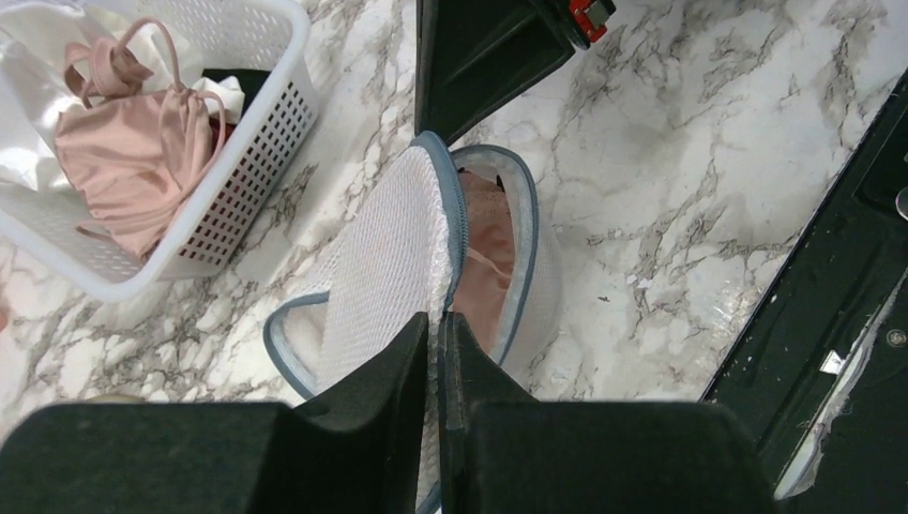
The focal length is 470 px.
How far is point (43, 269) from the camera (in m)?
0.470
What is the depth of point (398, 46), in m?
0.453
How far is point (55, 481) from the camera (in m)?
0.030
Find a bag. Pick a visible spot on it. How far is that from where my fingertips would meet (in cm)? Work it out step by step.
Where the fingertips would meet: at (435, 320), depth ≈ 14.9 cm
Bag: at (137, 155), depth ≈ 36.5 cm
Forward = object depth − fingertip depth = 36.5 − 14.9 = 21.6 cm
Right of the fingertips ≈ -24.7 cm
Down from the fingertips ≈ -10.3 cm
Distance = √(forward² + right² + down²) = √(21.6² + (-24.7)² + (-10.3)²) = 34.4 cm
